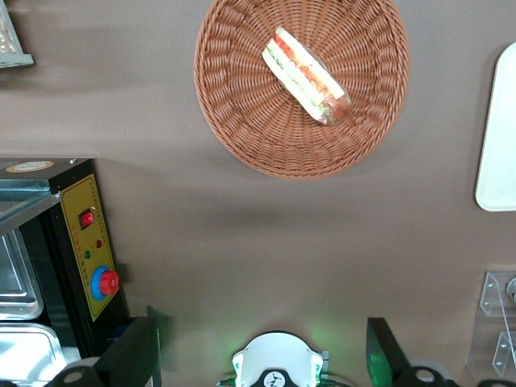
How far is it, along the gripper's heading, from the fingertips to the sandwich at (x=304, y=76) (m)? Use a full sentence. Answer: The approach depth from the fingertips to the sandwich at (x=304, y=76) is about 0.317 m.
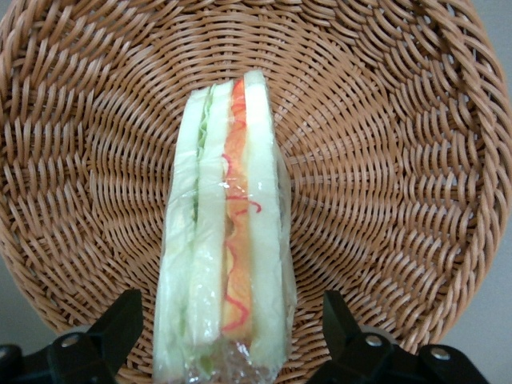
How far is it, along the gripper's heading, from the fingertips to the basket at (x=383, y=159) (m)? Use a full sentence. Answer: The approach depth from the fingertips to the basket at (x=383, y=159) is about 0.045 m.
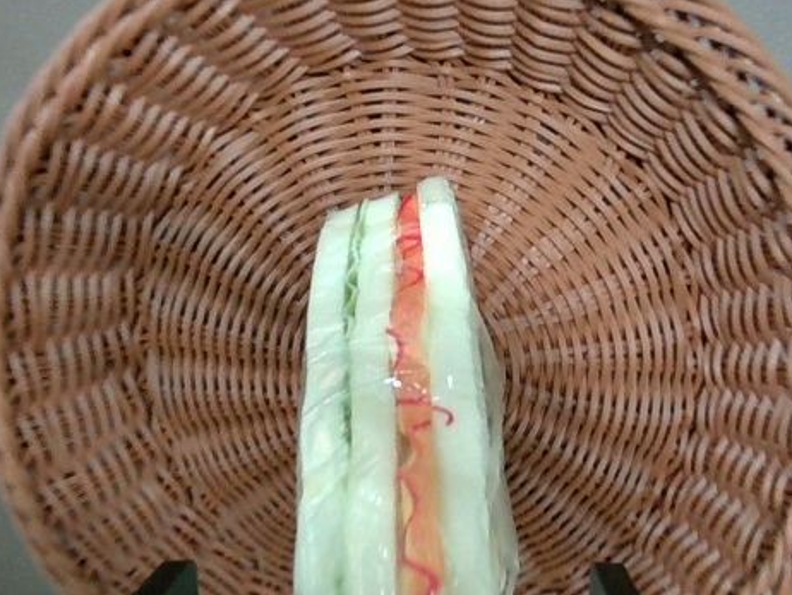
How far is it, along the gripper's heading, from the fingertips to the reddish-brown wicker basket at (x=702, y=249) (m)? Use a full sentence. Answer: The approach depth from the fingertips to the reddish-brown wicker basket at (x=702, y=249) is about 0.083 m.
